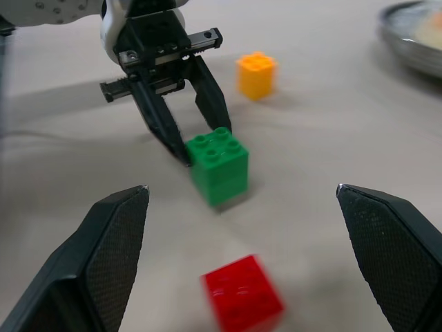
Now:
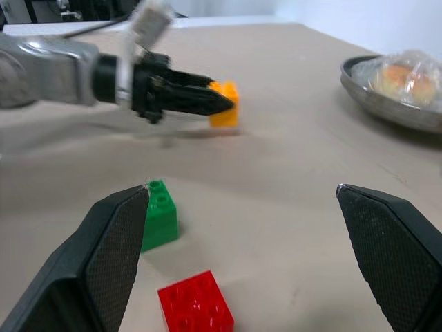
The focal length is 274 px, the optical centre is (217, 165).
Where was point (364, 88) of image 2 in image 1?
[407, 41]
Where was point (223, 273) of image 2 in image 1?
[263, 252]
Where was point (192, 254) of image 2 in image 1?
[229, 234]
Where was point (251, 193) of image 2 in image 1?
[284, 166]
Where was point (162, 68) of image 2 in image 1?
moved
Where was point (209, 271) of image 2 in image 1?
[251, 256]
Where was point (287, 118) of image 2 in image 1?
[318, 81]
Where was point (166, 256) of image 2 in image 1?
[203, 237]
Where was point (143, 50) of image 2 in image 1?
moved
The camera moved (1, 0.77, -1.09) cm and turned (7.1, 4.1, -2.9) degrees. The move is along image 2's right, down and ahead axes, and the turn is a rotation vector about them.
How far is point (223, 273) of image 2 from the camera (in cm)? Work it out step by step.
In image 1: (263, 252)
Lens distortion: small
Corrected for the turn = (263, 252) rotated by (-7.1, -4.1, 2.9) degrees = (239, 292)
Disparity in y = 292 − 273 = 19 px
Pixels from centre = 292 − 165 = 127 px
Depth = (focal length × move down − pixels from centre × move ahead) ÷ disparity = (274 × 0.77 − 127 × (-1.09)) ÷ 19 = (210.98 − (-138.43)) ÷ 19 = 349.41 ÷ 19 = 18.4 cm
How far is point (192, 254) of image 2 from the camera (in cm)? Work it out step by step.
In image 1: (229, 234)
Lens distortion: small
Corrected for the turn = (229, 234) rotated by (-7.1, -4.1, 2.9) degrees = (205, 271)
Disparity in y = 271 − 254 = 17 px
Pixels from centre = 271 − 165 = 106 px
Depth = (focal length × move down − pixels from centre × move ahead) ÷ disparity = (274 × 0.77 − 106 × (-1.09)) ÷ 17 = (210.98 − (-115.54)) ÷ 17 = 326.52 ÷ 17 = 19.2 cm
